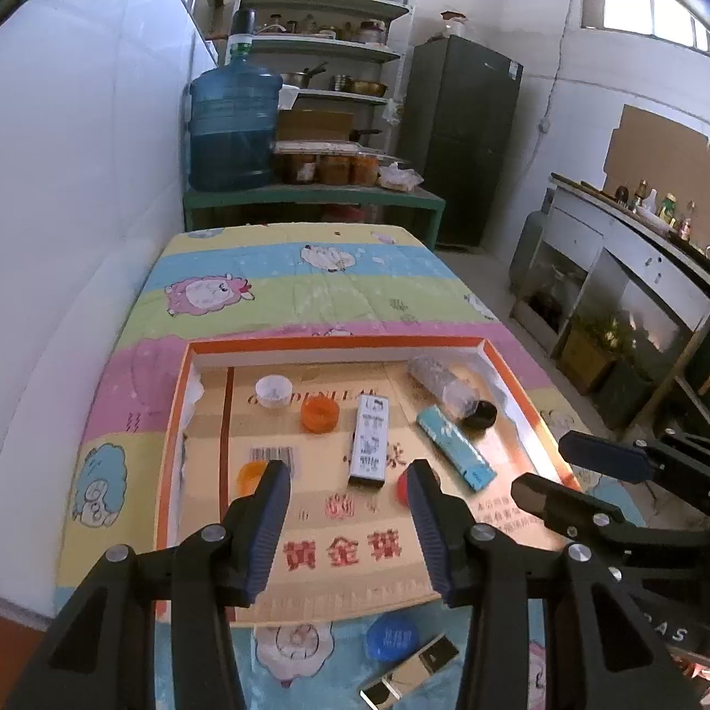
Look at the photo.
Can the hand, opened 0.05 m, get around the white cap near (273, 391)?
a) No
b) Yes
b
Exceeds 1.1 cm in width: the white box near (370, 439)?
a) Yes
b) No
a
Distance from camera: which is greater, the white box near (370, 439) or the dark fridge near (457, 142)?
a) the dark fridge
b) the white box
a
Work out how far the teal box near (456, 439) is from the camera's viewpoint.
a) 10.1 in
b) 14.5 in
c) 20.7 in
a
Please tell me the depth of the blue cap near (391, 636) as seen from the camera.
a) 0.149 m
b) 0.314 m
a
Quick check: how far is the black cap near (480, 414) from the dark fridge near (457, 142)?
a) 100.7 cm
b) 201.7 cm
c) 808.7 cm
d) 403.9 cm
b
